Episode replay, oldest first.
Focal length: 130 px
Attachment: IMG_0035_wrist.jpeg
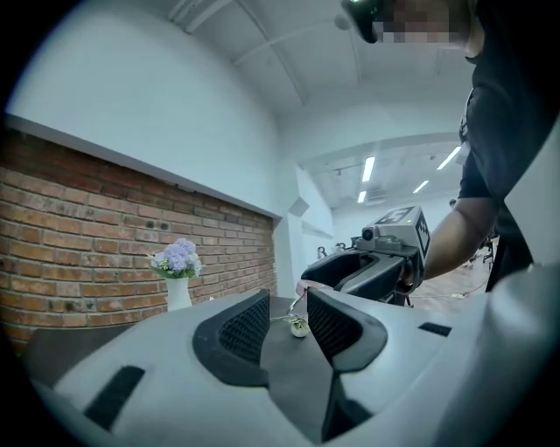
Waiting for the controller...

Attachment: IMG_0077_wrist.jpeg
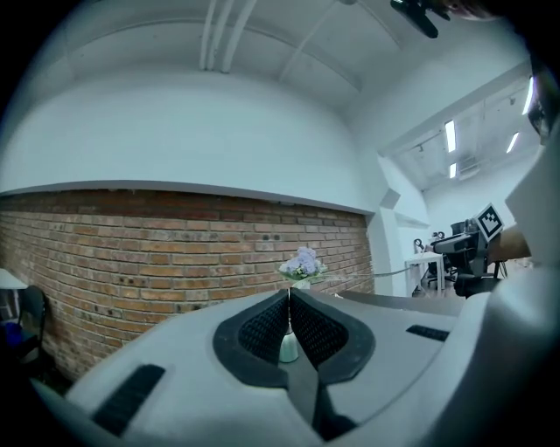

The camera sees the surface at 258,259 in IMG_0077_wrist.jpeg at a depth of 70.4 centimeters.
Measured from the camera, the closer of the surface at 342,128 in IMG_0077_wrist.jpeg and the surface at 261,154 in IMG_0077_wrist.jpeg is the surface at 261,154 in IMG_0077_wrist.jpeg.
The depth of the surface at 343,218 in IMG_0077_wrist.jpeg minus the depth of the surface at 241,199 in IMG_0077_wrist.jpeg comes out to 37.6 centimeters.
